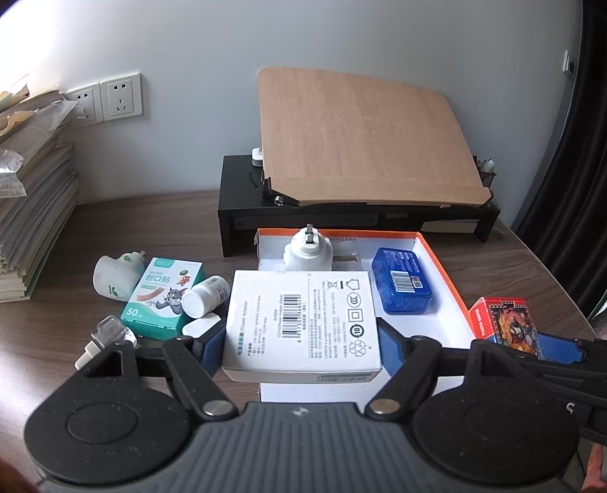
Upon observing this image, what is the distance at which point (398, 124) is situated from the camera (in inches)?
16.51

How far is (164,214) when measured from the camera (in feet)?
1.46

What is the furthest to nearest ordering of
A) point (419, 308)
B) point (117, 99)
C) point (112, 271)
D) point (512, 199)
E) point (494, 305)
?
point (512, 199) > point (117, 99) > point (419, 308) > point (112, 271) > point (494, 305)

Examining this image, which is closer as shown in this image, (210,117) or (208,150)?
(210,117)

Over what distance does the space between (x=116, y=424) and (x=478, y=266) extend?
1.652 ft

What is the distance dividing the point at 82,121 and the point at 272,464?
0.60m

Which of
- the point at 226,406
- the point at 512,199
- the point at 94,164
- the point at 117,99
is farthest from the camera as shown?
the point at 512,199

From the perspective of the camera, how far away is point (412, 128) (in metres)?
0.42

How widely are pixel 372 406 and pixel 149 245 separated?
41.1cm

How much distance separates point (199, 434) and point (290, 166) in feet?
1.14

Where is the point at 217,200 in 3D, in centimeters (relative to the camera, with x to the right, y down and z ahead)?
(-15.5, -10.6, 49.0)

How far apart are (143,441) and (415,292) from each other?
1.027ft

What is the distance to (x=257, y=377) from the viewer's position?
124mm

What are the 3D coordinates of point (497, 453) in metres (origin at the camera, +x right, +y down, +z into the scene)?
(0.039, 0.039, 0.037)

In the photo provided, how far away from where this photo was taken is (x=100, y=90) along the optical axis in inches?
13.44

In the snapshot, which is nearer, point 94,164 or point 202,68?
point 202,68

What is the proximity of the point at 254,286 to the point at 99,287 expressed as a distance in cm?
24.9

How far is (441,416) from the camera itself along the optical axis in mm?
52

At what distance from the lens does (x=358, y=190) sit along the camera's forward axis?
13.86 inches

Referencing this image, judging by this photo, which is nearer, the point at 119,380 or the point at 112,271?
the point at 119,380

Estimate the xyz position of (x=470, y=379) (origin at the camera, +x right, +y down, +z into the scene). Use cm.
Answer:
(4.7, 3.4, 6.4)

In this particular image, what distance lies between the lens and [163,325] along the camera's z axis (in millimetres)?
251

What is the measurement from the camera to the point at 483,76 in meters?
0.45
